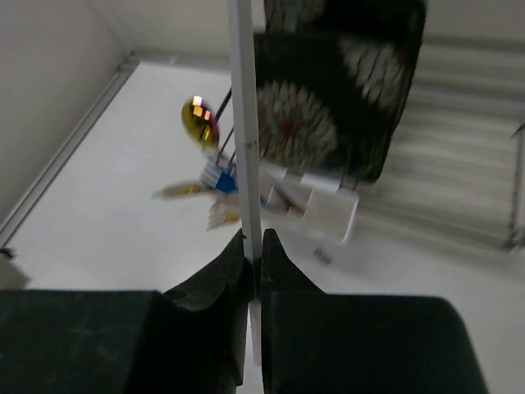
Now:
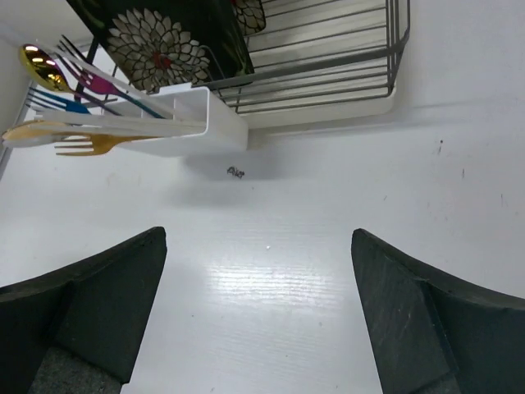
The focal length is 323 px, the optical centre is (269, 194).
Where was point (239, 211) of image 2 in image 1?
hidden
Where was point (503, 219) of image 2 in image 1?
out of view
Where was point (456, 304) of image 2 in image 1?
on the gripper
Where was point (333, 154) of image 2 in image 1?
[426, 276]
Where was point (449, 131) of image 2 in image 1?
out of view
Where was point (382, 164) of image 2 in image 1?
[474, 305]
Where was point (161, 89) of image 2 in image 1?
[303, 177]
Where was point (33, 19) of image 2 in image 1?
[145, 20]
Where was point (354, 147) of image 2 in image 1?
[449, 276]
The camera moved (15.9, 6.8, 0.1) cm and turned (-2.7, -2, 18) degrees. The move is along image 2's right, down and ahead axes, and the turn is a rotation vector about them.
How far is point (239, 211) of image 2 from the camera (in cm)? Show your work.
Same point in image 1: hidden, so can't triangulate
Depth by eye: about 43.8 cm
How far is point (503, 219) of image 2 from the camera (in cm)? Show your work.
Same point in image 1: out of view, so can't triangulate
Depth by eye: about 32.7 cm
